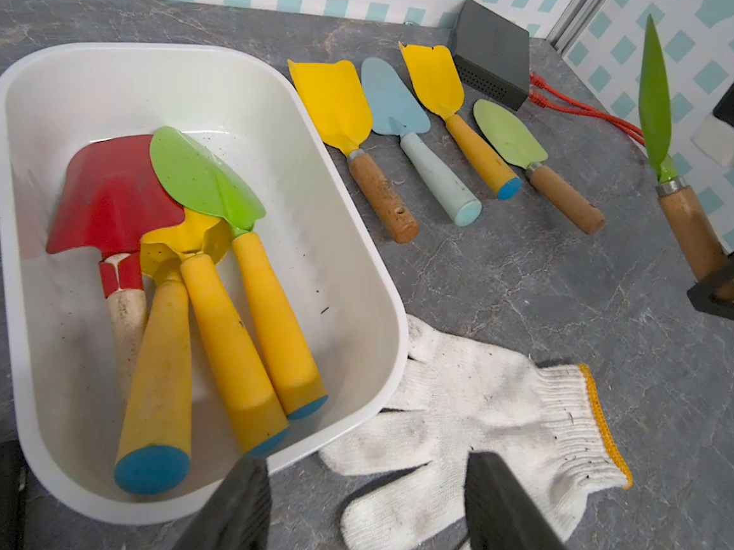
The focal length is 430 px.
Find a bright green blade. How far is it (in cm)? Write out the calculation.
Location: (204, 185)
Opposite edges: (151, 141), (253, 225)
Span in the image = √((253 - 151)² + (225 - 141)²) = 132 px
Real span ≈ 8.4 cm
Depth = focal length × real span / span in the image = 430 × 8.4 / 132 = 27.4 cm
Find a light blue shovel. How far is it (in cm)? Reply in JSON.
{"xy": [400, 119], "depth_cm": 41.3}
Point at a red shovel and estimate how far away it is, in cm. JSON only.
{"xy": [115, 204], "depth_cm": 23.5}
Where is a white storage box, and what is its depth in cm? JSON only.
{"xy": [77, 95], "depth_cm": 25.6}
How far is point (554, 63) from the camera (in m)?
0.648
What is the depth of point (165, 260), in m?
0.234
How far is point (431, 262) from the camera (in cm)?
33.8
